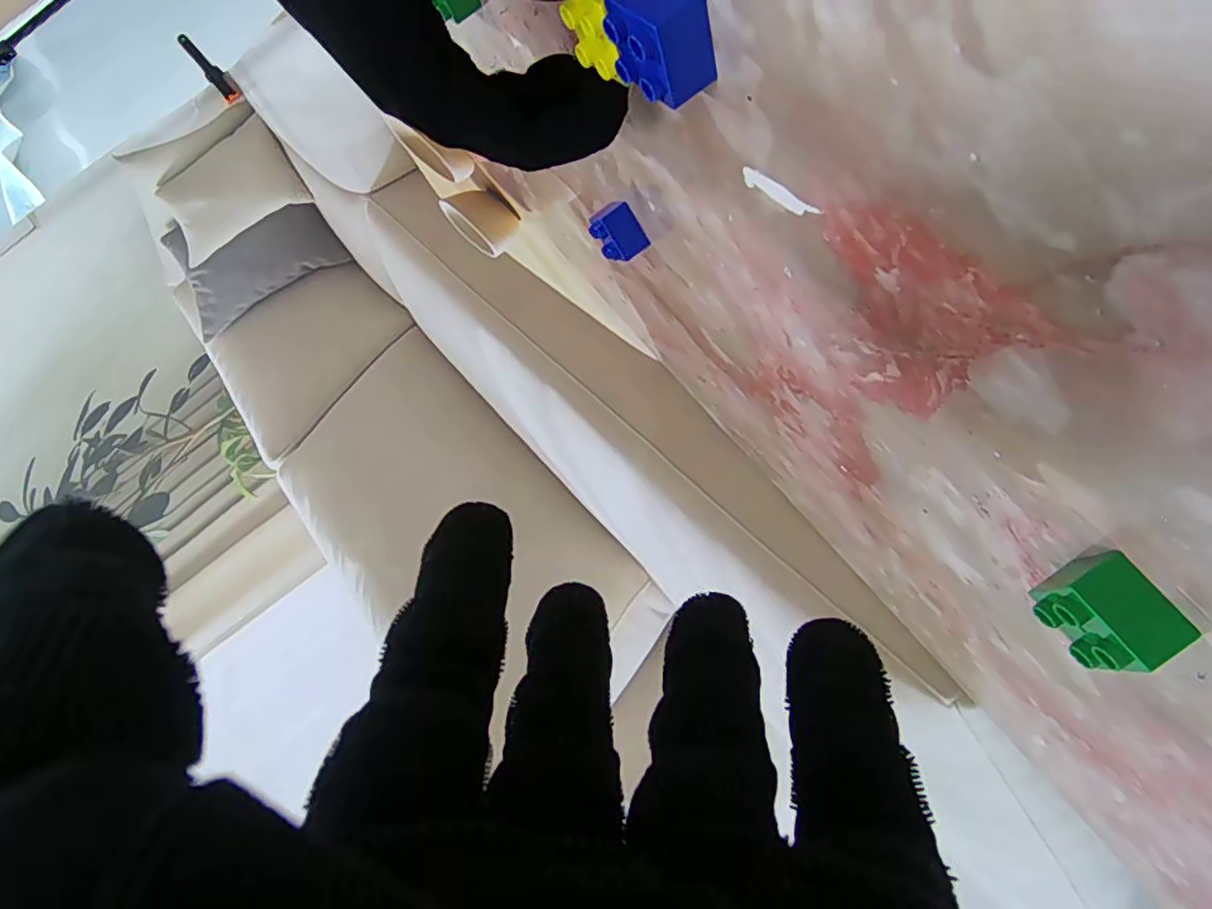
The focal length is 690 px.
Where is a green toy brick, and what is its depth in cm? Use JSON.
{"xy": [1096, 601], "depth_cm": 21.1}
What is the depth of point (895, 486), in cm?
33.6
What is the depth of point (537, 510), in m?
0.604
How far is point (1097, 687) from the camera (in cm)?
28.8
